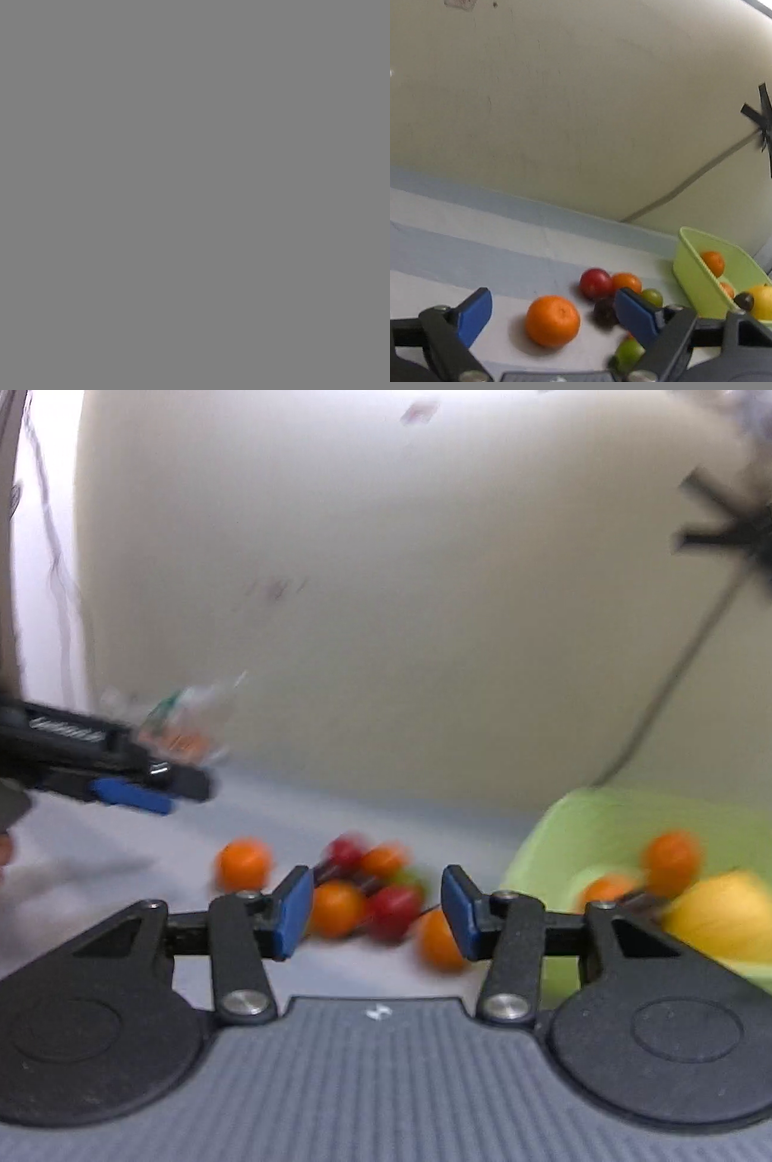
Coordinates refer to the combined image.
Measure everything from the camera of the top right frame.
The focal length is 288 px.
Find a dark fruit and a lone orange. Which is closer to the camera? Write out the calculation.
Dark fruit: at (605, 312), depth: about 23.2 cm
Lone orange: at (553, 321), depth: about 18.7 cm
Compare the depths: 18.7 < 23.2
Closer to the camera: lone orange
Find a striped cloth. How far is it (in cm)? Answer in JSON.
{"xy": [397, 240], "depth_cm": 22.6}
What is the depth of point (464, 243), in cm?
25.9
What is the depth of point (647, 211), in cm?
45.3
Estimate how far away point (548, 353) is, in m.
0.196
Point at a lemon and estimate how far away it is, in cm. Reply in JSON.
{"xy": [764, 302], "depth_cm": 27.5}
